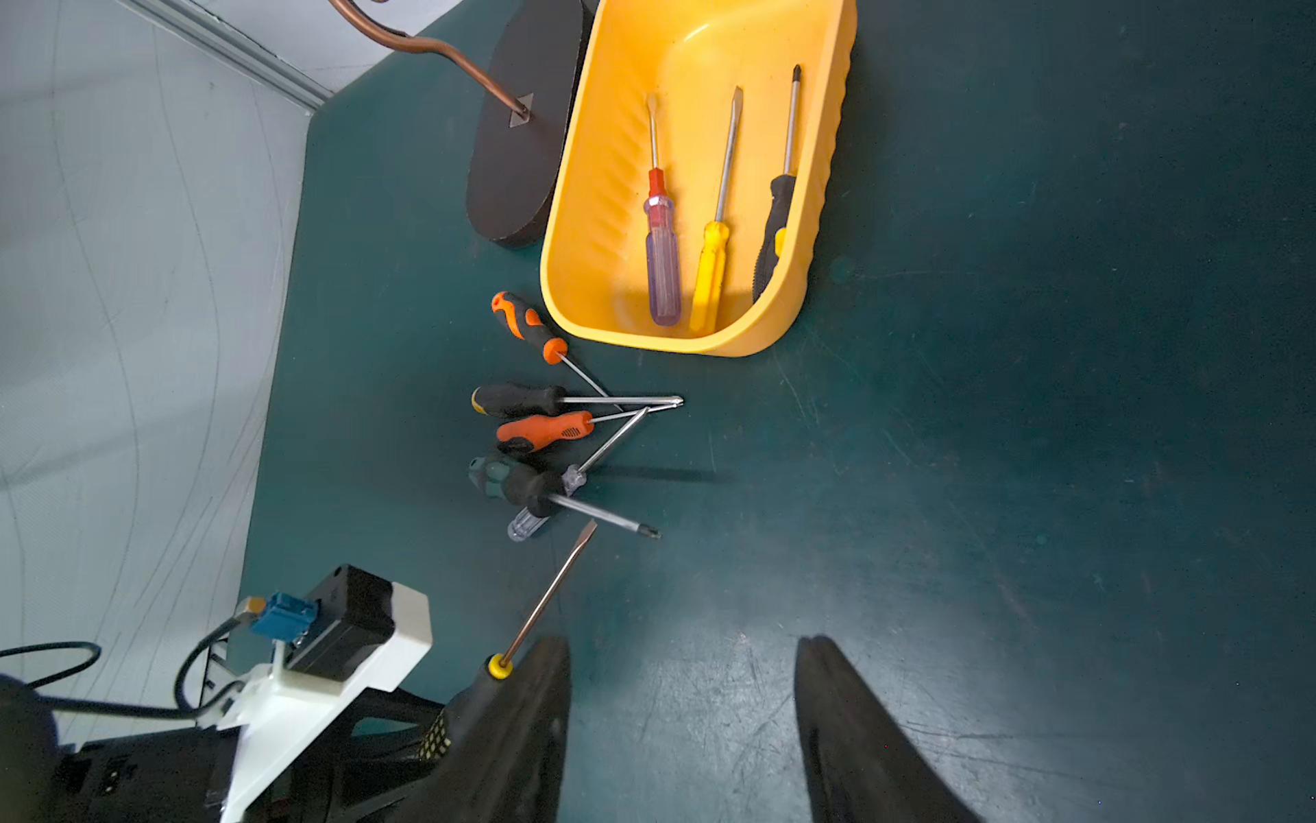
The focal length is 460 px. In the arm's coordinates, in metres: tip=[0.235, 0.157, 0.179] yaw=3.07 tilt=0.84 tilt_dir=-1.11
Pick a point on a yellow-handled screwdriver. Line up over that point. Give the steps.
Yellow-handled screwdriver: at (715, 232)
Going straight down, the gripper lands at: (830, 580)
Gap right in the image ≈ -0.051 m
Gap up in the image ≈ 0.195 m
Image right, in the arm's axes = (cos(yaw), sin(yaw)) = (cos(3.07), sin(3.07)) = (-0.997, 0.072)
Image up, in the arm's axes = (-sin(yaw), cos(yaw)) = (-0.072, -0.997)
Move = gap right × image right + gap up × image up = -0.051 × (-0.997, 0.072) + 0.195 × (-0.072, -0.997) = (0.037, -0.198) m
New position = tip + move = (0.235, 0.157) + (0.037, -0.198) = (0.272, -0.041) m
Distance to move = √(0.037² + (-0.198)²) = 0.201 m
Lined up before moving (within 0.02 m)? 0.201 ≥ 0.02, so no
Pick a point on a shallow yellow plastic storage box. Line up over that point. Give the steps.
Shallow yellow plastic storage box: at (687, 49)
Going straight down, the gripper lands at: (830, 580)
Gap right in the image ≈ -0.072 m
Gap up in the image ≈ 0.345 m
Image right, in the arm's axes = (cos(yaw), sin(yaw)) = (cos(3.07), sin(3.07)) = (-0.997, 0.072)
Image up, in the arm's axes = (-sin(yaw), cos(yaw)) = (-0.072, -0.997)
Move = gap right × image right + gap up × image up = -0.072 × (-0.997, 0.072) + 0.345 × (-0.072, -0.997) = (0.047, -0.349) m
New position = tip + move = (0.235, 0.157) + (0.047, -0.349) = (0.282, -0.192) m
Distance to move = √(0.047² + (-0.349)²) = 0.352 m
Lined up before moving (within 0.02 m)? 0.352 ≥ 0.02, so no
